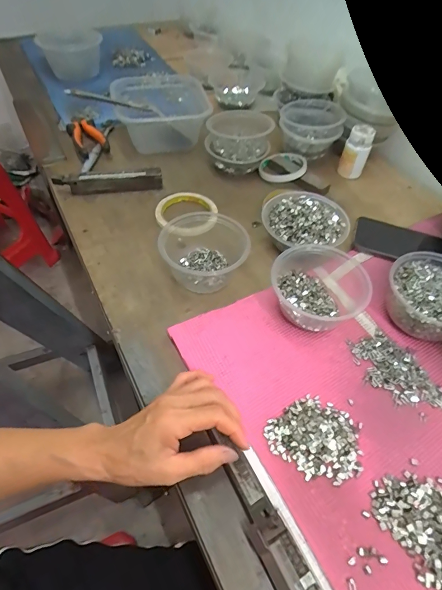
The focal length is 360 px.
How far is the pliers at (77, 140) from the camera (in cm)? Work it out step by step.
Edges: (68, 123), (85, 161)
Real size across the view ~ 7.7 cm
Size in the image = sqrt((85 - 68)**2 + (161 - 123)**2) = 42 px
Distance = focal length * real size / size in the image = 360 * 7.7 / 42 = 66.0 cm
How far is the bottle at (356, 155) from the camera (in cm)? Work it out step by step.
Edges: (367, 124), (345, 178)
Real size across the view ~ 10.5 cm
Size in the image = sqrt((367 - 345)**2 + (178 - 124)**2) = 58 px
Distance = focal length * real size / size in the image = 360 * 10.5 / 58 = 65.2 cm
